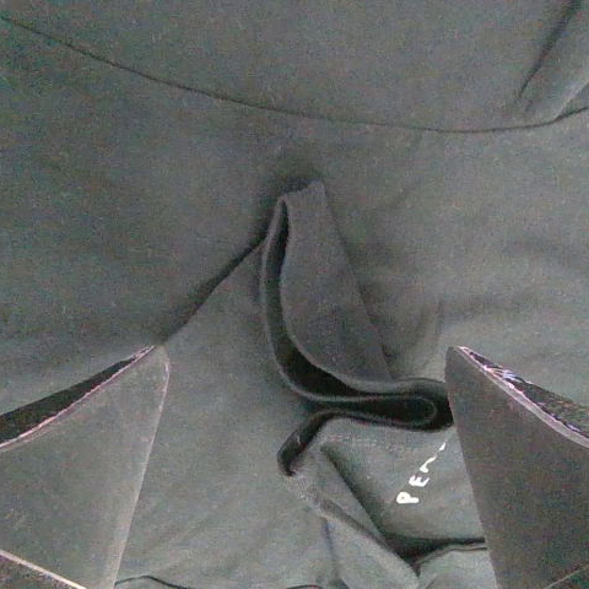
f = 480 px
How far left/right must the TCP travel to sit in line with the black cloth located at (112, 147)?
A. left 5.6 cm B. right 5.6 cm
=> A
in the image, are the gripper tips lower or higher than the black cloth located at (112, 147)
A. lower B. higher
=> A
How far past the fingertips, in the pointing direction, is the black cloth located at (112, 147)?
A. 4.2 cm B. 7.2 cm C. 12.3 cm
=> A
